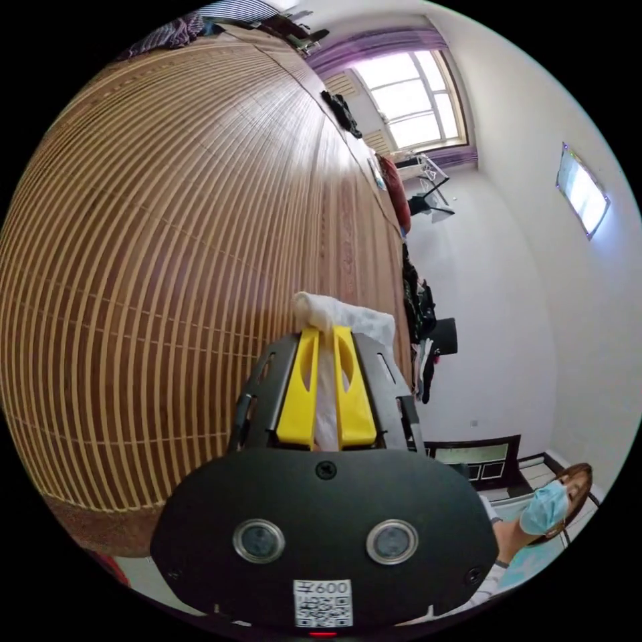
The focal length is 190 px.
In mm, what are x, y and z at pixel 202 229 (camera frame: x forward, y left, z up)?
(164, 135, 107)

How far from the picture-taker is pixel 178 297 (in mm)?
144

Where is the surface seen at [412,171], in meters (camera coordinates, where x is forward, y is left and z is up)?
(3.026, -1.904, 3.385)

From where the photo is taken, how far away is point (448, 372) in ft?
12.031

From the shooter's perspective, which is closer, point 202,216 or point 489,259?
point 202,216

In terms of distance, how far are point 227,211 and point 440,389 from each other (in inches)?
185.99

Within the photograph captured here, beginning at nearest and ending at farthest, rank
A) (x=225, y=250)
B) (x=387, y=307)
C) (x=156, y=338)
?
(x=156, y=338), (x=225, y=250), (x=387, y=307)

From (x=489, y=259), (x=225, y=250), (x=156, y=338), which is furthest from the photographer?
(x=489, y=259)

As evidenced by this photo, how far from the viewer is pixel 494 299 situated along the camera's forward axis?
3.213 metres

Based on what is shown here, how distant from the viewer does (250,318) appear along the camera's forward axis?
8.73 inches

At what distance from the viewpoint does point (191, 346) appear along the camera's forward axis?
6.02 inches

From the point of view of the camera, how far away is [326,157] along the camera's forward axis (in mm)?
482

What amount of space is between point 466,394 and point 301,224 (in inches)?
186.17

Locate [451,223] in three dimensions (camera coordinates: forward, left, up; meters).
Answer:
(3.758, -3.194, 2.645)

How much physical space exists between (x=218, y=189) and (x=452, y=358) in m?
4.620

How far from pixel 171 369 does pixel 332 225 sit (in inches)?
18.81

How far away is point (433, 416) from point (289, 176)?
15.963ft

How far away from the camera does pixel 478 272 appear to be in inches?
134.91

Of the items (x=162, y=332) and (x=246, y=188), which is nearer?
(x=162, y=332)

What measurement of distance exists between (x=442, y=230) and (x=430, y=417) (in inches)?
180.24

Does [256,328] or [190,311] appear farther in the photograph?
[256,328]

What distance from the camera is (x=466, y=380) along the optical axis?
11.227 ft

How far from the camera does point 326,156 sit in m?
0.479
